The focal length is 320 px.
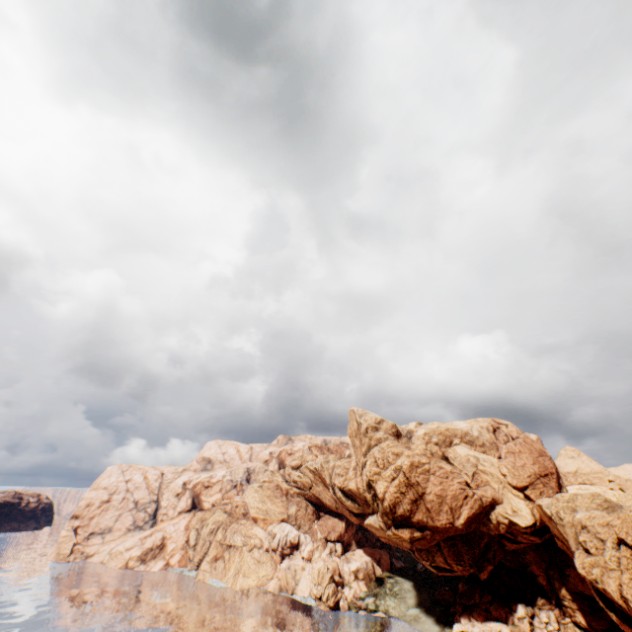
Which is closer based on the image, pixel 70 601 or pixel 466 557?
pixel 466 557

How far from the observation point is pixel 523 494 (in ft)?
212

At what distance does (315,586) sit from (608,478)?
72.9 metres

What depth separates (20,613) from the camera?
64.2 metres

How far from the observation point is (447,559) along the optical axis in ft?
211

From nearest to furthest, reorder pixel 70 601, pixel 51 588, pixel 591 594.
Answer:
pixel 591 594 < pixel 70 601 < pixel 51 588

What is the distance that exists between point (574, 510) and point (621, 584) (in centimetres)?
1465

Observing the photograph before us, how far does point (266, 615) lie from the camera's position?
227ft

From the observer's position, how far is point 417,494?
62.1 meters

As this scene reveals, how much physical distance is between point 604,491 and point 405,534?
157 feet

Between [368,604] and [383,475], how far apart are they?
120 ft

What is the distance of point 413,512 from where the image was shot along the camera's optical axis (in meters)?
61.4

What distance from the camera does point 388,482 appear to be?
64688mm

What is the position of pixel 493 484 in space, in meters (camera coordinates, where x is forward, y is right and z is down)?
(66.19, 37.13, 35.27)

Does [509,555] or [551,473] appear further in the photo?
[509,555]

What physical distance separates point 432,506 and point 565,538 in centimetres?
2184

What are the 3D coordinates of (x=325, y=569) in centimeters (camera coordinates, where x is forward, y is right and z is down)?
(7769, 231, 6227)

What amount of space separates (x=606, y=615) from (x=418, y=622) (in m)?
35.4

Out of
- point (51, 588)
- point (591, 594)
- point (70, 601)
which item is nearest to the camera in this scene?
point (591, 594)

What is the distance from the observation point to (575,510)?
168ft

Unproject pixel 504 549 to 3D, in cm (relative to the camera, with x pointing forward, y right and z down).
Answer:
(6925, 4123, 5118)

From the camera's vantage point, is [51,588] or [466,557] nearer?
[466,557]

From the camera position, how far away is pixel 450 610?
68562 millimetres
